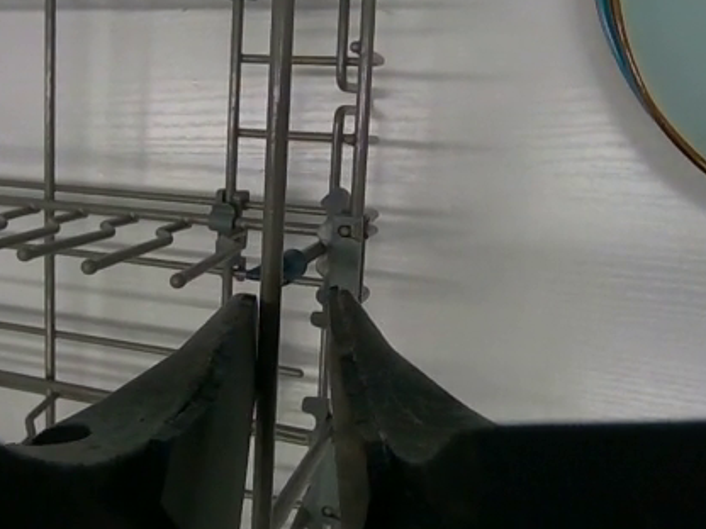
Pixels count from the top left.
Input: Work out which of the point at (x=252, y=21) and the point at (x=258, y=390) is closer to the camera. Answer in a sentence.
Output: In the depth comparison of the point at (x=252, y=21) and the point at (x=258, y=390), the closer one is the point at (x=258, y=390).
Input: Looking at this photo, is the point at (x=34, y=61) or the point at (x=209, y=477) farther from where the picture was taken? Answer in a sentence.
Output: Of the pair the point at (x=34, y=61) and the point at (x=209, y=477), the one farther out is the point at (x=34, y=61).
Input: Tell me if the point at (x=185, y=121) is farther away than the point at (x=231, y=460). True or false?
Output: true
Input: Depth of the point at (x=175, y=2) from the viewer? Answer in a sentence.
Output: The range from the camera to the point at (x=175, y=2) is 29.8 centimeters.
